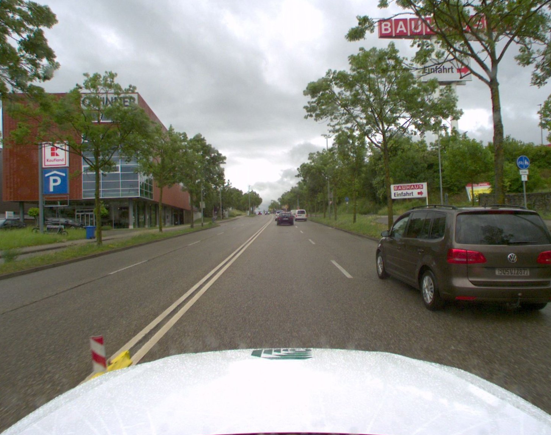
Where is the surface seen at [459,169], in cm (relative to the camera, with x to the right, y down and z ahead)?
(1464, -380, 2899)

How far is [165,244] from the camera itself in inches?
855

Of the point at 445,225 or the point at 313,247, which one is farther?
the point at 313,247

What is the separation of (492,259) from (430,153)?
1908 inches

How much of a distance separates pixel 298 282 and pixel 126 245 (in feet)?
48.9

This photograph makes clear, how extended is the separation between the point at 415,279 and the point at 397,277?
91cm

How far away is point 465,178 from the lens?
30.8 m

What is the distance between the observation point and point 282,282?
7858mm

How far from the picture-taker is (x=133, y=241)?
2210 centimetres

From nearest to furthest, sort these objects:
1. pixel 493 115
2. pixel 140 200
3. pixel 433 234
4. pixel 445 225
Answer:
pixel 445 225 < pixel 433 234 < pixel 493 115 < pixel 140 200

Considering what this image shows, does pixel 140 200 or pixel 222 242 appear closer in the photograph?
pixel 222 242

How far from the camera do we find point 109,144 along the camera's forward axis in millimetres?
17861

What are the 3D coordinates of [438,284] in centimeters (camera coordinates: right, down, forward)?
(238, 96, 536)

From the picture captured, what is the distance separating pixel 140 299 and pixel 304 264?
4992mm

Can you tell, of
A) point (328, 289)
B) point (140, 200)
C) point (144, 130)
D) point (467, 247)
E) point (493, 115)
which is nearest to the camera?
point (467, 247)

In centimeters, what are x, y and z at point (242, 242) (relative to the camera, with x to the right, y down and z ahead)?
(-166, 125, 1865)

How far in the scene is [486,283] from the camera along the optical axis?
14.8 ft

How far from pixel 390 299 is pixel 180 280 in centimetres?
476

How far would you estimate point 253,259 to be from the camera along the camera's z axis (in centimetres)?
1197

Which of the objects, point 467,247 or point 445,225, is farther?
point 445,225

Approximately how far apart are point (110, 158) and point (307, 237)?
447 inches

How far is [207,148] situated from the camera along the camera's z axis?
37.3m

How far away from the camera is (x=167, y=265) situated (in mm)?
11484
